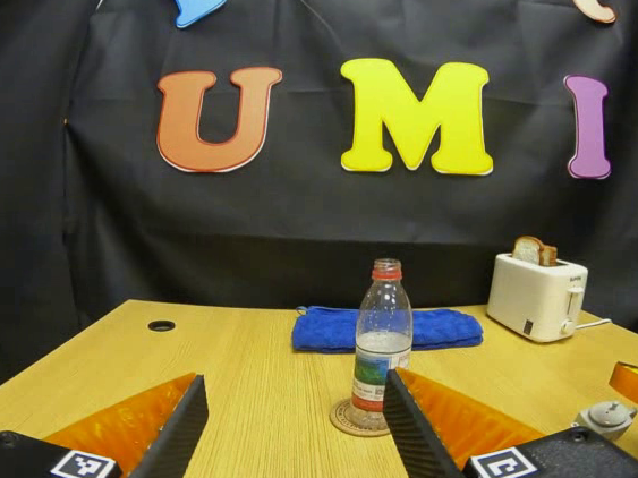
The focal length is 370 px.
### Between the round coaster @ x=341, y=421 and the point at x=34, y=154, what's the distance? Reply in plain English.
Taking depth into account, the round coaster @ x=341, y=421 and the point at x=34, y=154 are 33.6 in apart.

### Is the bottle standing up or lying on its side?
Standing upright

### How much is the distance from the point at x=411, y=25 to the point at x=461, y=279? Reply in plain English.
The Euclidean distance from the point at x=411, y=25 to the point at x=461, y=279 measures 27.4 in.

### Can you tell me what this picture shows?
A robot or hand-held gripper with orange fingers faces a wooden table holding a plastic bottle on a coaster, a blue towel and a white toaster with bread in it, in front of a black backdrop with colourful letters.

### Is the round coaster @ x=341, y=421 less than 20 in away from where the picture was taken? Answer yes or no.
yes

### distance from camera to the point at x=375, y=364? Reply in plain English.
In this image, the depth of the point at x=375, y=364 is roughly 13.1 in.

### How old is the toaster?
The photo doesn't show how old the toaster is.

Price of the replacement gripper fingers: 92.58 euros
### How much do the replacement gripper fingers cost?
92.58 euros

